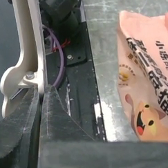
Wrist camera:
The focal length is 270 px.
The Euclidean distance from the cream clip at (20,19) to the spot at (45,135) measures 7.0 cm.
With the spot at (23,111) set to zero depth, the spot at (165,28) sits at 32.5 cm.
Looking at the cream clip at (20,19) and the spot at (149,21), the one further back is the spot at (149,21).
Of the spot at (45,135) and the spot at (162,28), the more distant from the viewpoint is the spot at (162,28).
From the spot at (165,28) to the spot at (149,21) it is 2.7 cm.
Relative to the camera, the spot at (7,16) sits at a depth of 76.4 cm.
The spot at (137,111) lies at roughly 41.2 cm from the camera.
